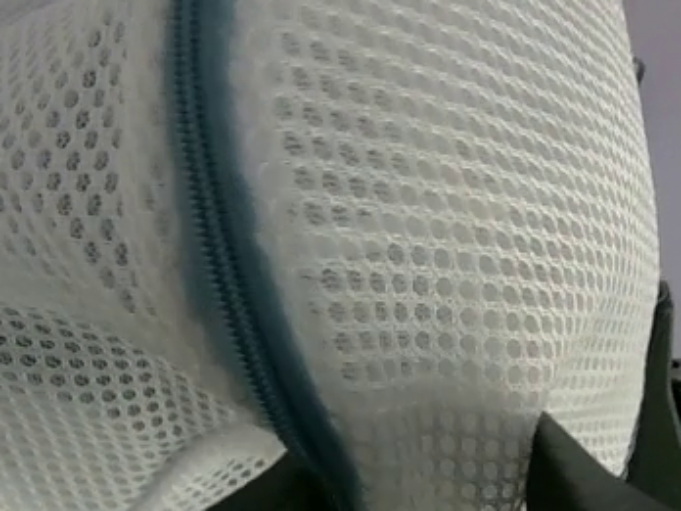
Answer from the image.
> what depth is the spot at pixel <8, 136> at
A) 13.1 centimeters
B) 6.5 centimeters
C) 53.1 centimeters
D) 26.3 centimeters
A
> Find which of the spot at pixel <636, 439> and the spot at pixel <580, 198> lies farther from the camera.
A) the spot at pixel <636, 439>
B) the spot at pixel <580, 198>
A
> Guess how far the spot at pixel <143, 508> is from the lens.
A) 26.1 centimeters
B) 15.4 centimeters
B
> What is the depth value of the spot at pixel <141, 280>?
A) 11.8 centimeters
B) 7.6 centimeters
A
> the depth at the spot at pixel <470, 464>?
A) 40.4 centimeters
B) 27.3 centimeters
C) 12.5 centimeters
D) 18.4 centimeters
C
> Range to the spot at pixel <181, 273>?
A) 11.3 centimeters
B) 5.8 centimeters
A
